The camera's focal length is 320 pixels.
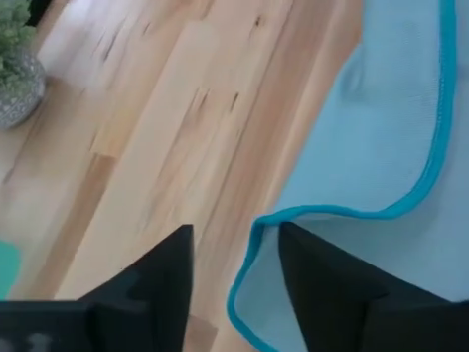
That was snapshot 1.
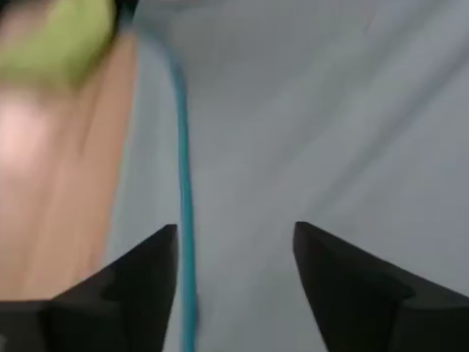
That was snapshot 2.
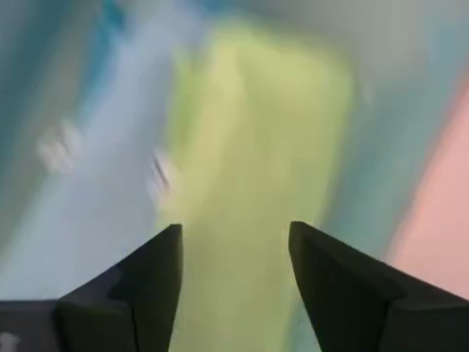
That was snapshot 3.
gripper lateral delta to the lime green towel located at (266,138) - right: 2.4 centimetres
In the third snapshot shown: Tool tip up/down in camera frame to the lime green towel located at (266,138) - up
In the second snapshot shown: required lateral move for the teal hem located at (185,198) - left
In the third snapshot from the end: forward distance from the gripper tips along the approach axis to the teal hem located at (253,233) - 8.4 centimetres
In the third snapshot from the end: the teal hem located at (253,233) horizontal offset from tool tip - right: 2.1 centimetres
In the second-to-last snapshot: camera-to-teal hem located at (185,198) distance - 19.6 centimetres
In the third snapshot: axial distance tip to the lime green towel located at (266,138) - 7.8 centimetres
